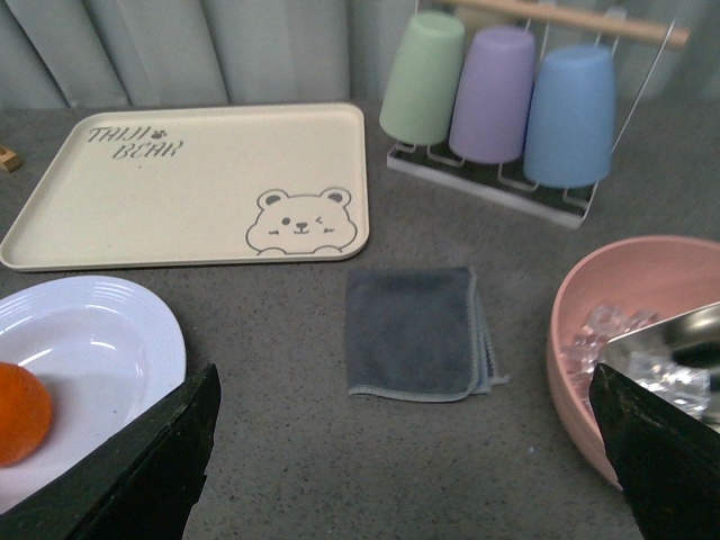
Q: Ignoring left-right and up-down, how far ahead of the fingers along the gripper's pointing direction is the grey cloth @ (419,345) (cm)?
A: 22.0 centimetres.
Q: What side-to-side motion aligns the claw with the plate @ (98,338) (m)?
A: 0.240 metres to the left.
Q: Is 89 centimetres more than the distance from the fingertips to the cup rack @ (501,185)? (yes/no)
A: Yes.
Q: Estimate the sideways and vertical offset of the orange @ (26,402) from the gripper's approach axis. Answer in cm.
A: 24.9 centimetres to the left; 16.9 centimetres down.
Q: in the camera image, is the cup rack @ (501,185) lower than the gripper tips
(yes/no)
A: No.
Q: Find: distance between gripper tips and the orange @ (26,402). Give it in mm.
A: 338 millimetres.
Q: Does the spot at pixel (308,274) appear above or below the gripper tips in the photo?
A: Above.
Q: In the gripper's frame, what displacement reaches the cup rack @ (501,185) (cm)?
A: 14.7 centimetres to the right; 9.2 centimetres down; 40.6 centimetres forward.
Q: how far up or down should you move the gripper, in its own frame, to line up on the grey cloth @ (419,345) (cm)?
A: 17.0 centimetres down.
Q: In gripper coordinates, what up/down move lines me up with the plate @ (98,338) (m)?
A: 0.174 metres down.
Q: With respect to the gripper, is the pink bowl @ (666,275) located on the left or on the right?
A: Right.
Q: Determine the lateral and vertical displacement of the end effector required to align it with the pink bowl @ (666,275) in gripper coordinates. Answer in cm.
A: 22.6 centimetres to the right; 10.1 centimetres down.
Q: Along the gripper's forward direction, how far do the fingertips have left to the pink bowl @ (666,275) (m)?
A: 0.220 metres.
